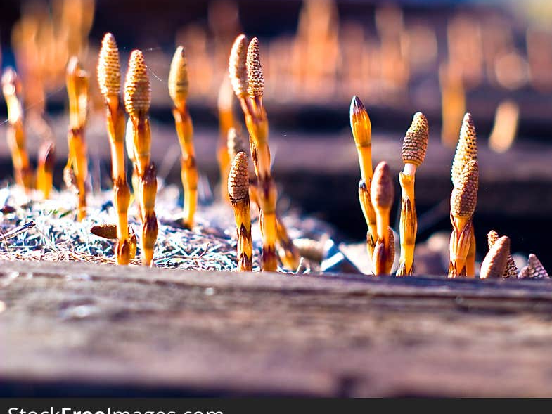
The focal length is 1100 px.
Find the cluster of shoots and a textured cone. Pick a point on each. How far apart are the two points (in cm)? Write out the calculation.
Cluster of shoots: pixel (260, 150), depth ≈ 42.7 cm
Textured cone: pixel (464, 149), depth ≈ 41.2 cm
Difference in the image plane ≈ 7.7 cm
Depth difference = 42.7 - 41.2 = 1.5 cm
Distance = √(difference in the image plane² + depth difference²) = √(7.7² + 1.5²) = 7.8 cm
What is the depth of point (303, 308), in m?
0.36
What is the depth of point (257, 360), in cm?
32.8
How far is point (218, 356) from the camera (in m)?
0.33
